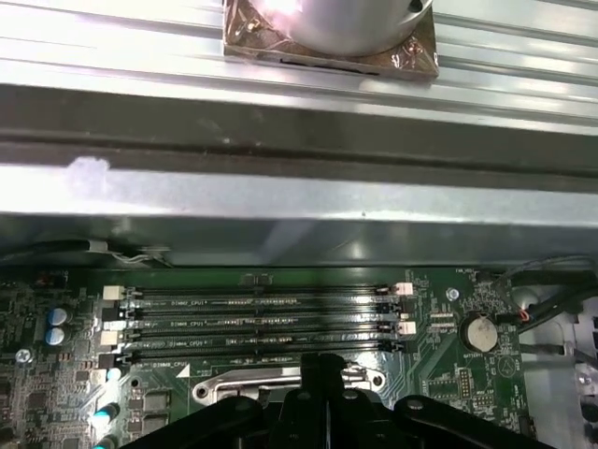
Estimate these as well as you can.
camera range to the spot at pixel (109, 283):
0.188 m
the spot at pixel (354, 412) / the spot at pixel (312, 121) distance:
0.083 m
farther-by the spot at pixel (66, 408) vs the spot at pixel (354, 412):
0.068 m
